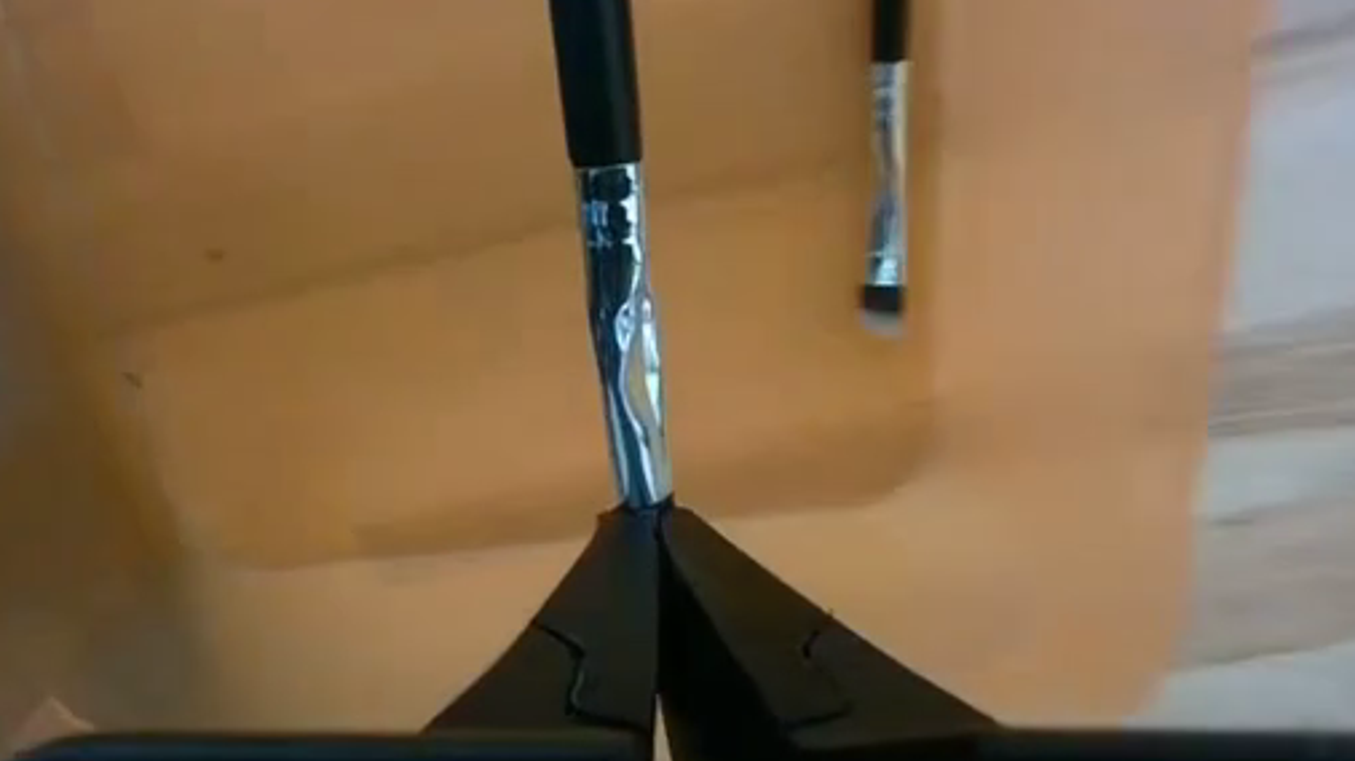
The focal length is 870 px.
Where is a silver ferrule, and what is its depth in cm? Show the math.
Location: (609, 186)
Opposite edges: (608, 168), (641, 504)
Size in pixels = √((641 − 608)² + (504 − 168)²) = 338 px
Real size ≈ 4.0 cm
Distance from the camera = focal length × real size ÷ size in pixels = 870 × 4.0 ÷ 338 = 10.3 cm
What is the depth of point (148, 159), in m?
0.17
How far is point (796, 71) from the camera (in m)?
0.16
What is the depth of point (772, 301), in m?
0.18
